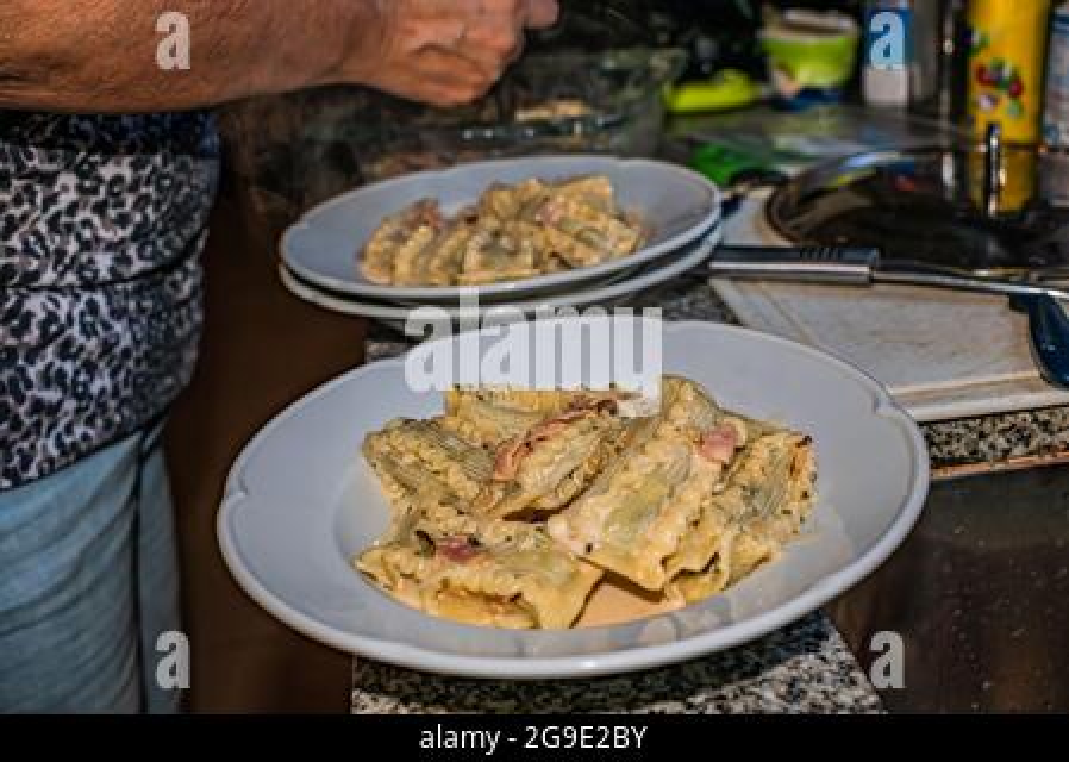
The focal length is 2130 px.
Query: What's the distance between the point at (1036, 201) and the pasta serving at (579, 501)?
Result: 48.6 centimeters.
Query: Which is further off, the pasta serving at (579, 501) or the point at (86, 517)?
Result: The point at (86, 517).
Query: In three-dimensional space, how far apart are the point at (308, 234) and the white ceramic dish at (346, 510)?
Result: 32.5 centimeters.
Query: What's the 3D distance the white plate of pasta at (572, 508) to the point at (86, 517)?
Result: 39.5 centimeters.
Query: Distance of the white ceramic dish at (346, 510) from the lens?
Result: 86.8 centimeters.
